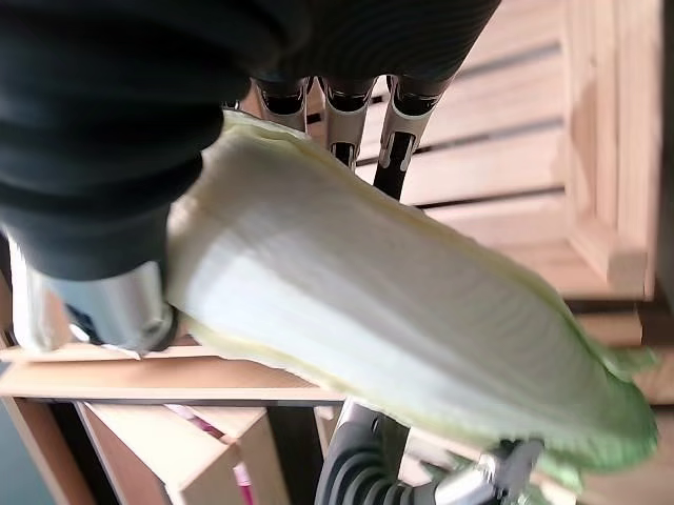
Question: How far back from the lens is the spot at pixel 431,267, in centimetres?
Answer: about 10.0 cm

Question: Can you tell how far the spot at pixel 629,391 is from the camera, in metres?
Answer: about 0.139 m

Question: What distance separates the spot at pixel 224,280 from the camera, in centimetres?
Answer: about 8.2 cm

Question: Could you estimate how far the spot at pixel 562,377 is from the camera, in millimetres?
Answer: about 123 mm

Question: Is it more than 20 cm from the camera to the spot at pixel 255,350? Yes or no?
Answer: no

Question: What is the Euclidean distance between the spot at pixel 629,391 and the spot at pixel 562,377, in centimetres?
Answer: about 4.5 cm

